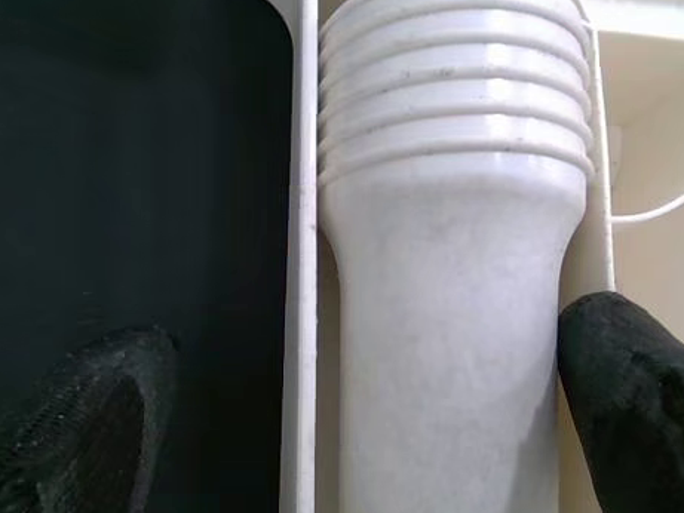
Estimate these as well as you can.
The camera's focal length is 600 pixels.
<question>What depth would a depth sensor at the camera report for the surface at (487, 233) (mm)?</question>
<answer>89 millimetres</answer>
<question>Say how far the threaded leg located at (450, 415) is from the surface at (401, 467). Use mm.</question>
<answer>11 millimetres</answer>
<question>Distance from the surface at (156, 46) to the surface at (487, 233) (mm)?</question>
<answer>109 millimetres</answer>
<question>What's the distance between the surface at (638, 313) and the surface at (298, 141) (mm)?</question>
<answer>57 millimetres</answer>
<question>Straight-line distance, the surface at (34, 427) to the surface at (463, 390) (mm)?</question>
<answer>57 millimetres</answer>
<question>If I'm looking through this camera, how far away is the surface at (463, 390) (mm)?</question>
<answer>88 millimetres</answer>
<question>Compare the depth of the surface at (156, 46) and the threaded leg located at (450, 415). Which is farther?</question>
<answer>the surface at (156, 46)</answer>
